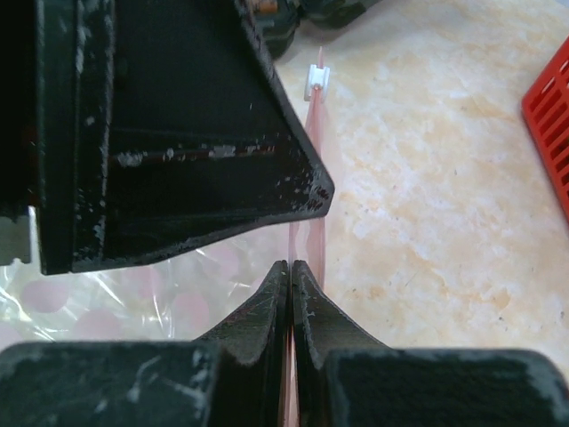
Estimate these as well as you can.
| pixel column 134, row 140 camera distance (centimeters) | 8 |
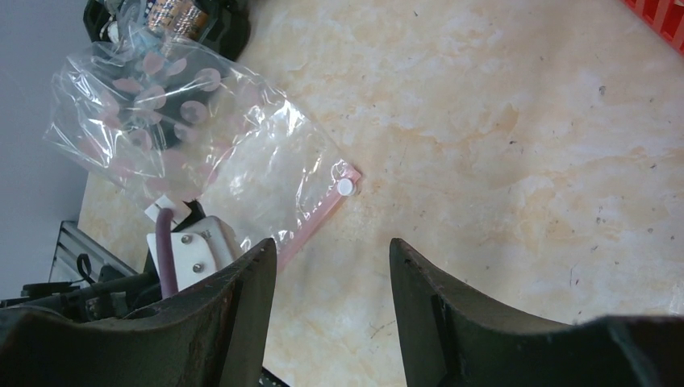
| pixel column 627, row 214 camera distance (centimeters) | 21 |
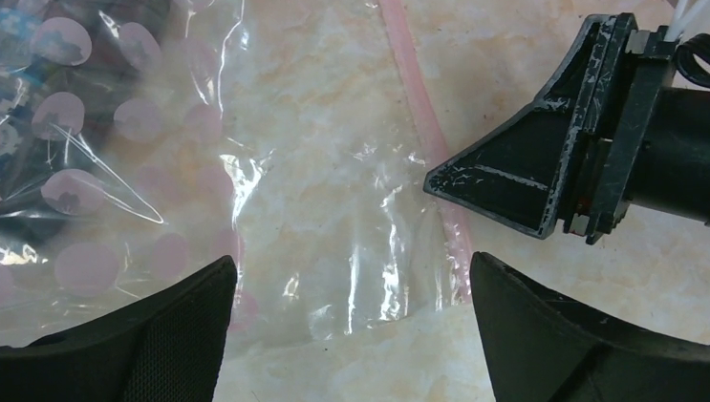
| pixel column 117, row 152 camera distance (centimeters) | 27 |
